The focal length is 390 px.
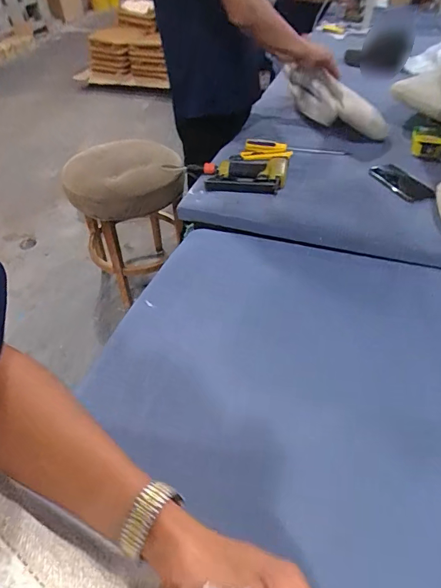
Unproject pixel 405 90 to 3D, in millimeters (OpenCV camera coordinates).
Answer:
(531, -585, 1132)

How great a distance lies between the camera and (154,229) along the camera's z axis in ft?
7.091

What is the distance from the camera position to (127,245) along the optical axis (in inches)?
89.40

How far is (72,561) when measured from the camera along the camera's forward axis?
28.9 cm

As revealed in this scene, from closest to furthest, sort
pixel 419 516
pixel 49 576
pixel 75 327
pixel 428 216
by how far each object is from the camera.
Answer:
pixel 49 576, pixel 419 516, pixel 428 216, pixel 75 327

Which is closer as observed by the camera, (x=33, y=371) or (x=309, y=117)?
(x=33, y=371)

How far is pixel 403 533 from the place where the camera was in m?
0.548

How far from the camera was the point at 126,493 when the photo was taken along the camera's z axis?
30.7 centimetres

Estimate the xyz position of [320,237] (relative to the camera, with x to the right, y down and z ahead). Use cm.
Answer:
(22.9, -12.8, 90.3)

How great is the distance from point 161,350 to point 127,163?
1.080m

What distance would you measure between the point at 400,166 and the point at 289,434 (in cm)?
83.8

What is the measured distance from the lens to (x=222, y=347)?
2.481 ft

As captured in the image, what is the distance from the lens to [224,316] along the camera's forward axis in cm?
81.8

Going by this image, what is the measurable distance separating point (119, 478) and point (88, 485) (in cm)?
2.4

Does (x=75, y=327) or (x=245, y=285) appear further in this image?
(x=75, y=327)

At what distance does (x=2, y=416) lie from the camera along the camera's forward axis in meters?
0.323

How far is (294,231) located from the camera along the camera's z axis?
917 millimetres

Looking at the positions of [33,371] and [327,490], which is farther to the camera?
[327,490]

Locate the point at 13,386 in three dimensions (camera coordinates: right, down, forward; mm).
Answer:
(-172, 77, 329)

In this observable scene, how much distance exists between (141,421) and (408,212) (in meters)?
0.722

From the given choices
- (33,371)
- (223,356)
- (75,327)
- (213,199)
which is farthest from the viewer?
(75,327)

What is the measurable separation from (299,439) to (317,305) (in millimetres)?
310

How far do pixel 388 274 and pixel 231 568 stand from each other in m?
0.702
